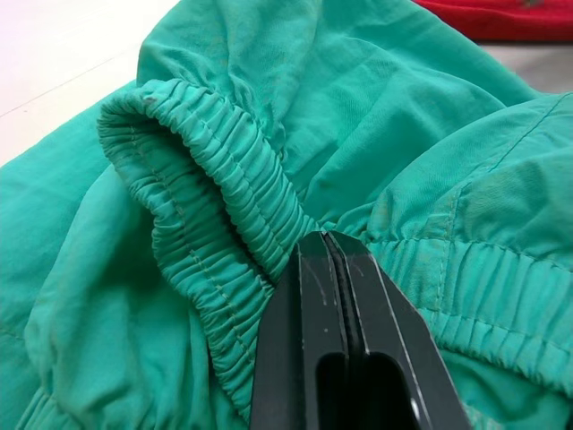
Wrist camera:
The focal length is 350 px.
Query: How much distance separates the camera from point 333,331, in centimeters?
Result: 5.9
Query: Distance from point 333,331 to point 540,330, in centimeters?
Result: 4.7
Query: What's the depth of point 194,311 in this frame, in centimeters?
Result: 8.4
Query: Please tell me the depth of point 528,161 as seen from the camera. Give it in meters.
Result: 0.086
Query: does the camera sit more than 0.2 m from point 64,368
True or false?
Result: false
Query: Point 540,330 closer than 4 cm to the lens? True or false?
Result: false
